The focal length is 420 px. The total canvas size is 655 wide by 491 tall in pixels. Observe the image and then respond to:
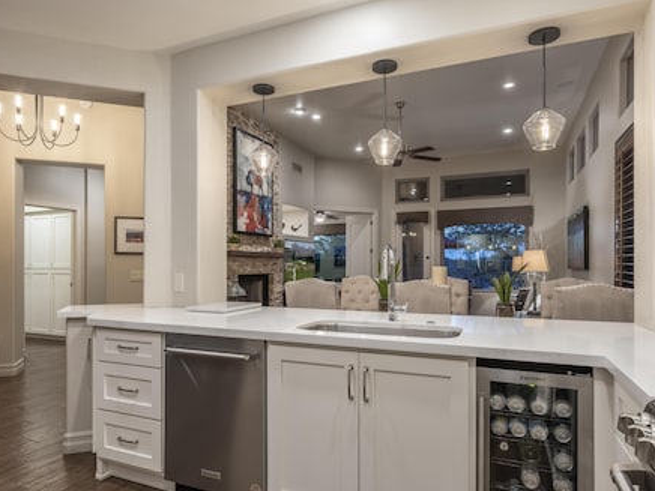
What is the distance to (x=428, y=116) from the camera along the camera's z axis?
5.67m

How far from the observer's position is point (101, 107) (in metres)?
4.56

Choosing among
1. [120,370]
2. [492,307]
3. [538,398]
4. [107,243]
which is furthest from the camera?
[492,307]

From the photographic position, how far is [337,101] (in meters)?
5.00

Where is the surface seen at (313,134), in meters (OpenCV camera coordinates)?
(-0.22, -1.67, 6.32)

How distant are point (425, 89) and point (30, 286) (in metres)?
6.71

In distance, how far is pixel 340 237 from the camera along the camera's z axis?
8853 mm

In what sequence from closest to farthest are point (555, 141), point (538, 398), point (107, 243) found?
1. point (538, 398)
2. point (555, 141)
3. point (107, 243)

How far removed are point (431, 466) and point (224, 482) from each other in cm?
100

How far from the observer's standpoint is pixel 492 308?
7.51 meters

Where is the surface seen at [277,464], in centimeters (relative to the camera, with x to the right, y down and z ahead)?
(-22, 97, 181)

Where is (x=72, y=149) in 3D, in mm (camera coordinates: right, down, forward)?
(-2784, -1043, 4525)

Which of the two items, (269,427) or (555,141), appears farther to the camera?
(555,141)

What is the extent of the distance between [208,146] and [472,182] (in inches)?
233

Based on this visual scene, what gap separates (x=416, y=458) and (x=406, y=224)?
674cm

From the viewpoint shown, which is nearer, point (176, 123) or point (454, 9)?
point (454, 9)

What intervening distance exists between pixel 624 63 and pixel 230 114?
3829mm

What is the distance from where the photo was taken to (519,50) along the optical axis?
234 cm

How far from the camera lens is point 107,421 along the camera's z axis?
220 centimetres

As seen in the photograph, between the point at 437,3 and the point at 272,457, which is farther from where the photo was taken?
the point at 437,3

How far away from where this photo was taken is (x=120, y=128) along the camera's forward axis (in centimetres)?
468

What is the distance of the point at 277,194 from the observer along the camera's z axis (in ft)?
19.6

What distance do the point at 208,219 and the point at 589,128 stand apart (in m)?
4.49
